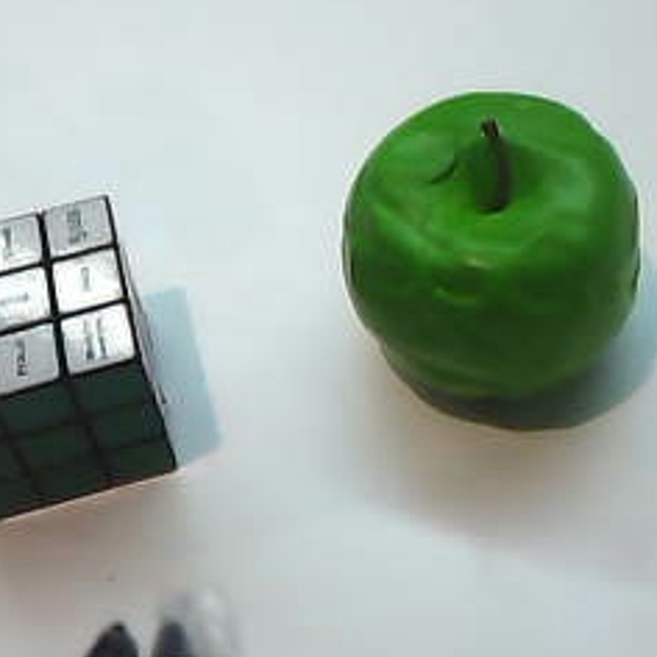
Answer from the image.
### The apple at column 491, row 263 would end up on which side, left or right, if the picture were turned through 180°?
left

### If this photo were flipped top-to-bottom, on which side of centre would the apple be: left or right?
right

